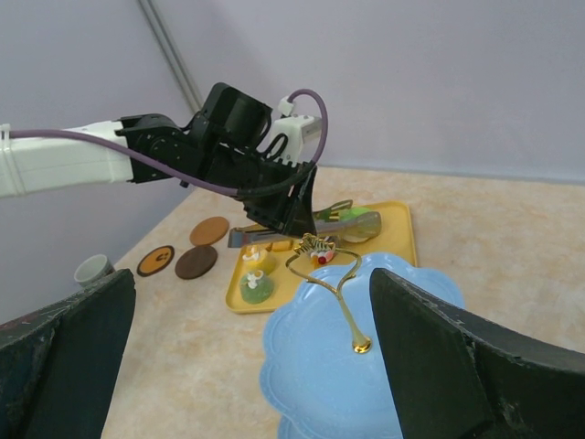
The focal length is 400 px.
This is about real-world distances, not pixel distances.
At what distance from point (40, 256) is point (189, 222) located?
12.60 inches

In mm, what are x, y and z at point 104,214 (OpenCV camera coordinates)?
(-437, -12, 887)

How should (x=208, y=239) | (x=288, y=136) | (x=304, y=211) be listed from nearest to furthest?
(x=288, y=136) < (x=304, y=211) < (x=208, y=239)

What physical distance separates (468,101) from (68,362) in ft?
2.344

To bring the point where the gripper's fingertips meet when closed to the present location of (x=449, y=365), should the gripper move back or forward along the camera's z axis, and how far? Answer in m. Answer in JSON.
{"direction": "back", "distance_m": 0.055}

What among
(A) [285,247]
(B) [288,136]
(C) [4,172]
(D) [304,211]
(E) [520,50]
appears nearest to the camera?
(C) [4,172]

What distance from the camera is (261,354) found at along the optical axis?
1.845 feet

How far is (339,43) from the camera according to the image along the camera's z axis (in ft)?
2.384

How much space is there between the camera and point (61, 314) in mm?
91

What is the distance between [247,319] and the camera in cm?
62.2

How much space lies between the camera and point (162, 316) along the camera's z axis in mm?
685

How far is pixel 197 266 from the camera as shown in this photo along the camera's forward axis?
75.8cm

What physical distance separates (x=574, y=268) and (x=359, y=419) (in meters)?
0.423

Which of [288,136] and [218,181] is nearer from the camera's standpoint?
[218,181]

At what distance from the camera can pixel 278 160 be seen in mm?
481

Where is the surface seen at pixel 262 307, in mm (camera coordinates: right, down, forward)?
(-48, 141, 629)

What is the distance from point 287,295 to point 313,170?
0.219 metres

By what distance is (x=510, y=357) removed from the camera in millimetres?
75

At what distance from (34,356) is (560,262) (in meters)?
0.613

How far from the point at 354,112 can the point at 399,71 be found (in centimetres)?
12.6

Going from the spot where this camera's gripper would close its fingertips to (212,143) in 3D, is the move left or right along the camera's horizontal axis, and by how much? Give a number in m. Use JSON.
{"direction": "left", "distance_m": 0.073}

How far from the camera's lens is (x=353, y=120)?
32.21 inches

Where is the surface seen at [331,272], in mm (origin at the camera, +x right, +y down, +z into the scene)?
(33, 45, 343)

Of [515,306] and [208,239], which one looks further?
[208,239]

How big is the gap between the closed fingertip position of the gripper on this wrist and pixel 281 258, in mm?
560

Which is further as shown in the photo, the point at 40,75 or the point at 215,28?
the point at 215,28

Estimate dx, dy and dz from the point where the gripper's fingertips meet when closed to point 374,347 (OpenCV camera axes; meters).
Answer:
(0.073, 0.070, 0.139)
